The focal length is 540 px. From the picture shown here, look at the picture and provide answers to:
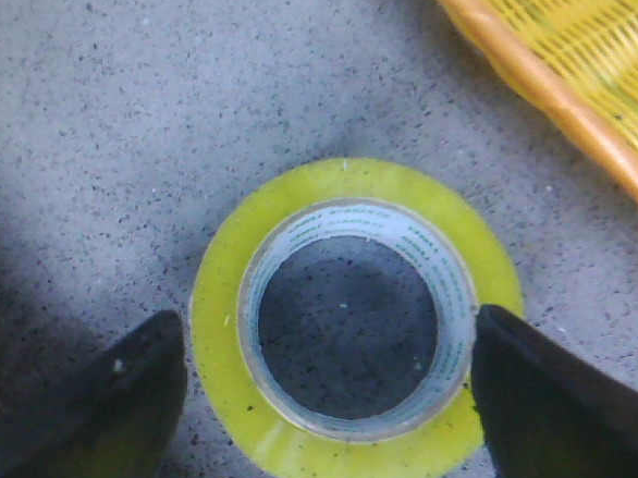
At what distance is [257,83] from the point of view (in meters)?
0.239

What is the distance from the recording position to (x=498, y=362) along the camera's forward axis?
10.3 cm

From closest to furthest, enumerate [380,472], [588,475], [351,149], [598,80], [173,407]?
1. [588,475]
2. [173,407]
3. [380,472]
4. [598,80]
5. [351,149]

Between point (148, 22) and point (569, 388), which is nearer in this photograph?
point (569, 388)

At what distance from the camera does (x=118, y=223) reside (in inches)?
8.76

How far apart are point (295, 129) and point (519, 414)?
0.545 ft

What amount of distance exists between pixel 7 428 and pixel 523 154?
0.709ft

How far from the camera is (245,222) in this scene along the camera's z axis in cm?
18.0

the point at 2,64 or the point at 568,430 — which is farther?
the point at 2,64

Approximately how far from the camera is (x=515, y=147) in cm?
23.3

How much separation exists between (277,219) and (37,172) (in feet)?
0.378

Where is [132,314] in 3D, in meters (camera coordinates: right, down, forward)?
(-0.073, 0.029, 0.215)

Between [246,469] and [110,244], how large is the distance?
0.103m

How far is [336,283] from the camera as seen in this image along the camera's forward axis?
0.720 ft

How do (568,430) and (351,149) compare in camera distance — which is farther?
(351,149)

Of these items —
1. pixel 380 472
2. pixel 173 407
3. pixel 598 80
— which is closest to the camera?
pixel 173 407

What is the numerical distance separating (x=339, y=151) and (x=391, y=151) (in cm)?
2.3

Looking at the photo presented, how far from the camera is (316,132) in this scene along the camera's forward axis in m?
0.234

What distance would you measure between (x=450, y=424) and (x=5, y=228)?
185 millimetres

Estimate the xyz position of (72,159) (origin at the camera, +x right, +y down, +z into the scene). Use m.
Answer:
(-0.104, -0.034, 0.228)

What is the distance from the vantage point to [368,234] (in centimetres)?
22.0

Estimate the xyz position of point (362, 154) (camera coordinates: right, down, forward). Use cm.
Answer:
(1.9, -3.7, 23.2)

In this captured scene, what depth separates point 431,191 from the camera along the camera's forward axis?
184 mm
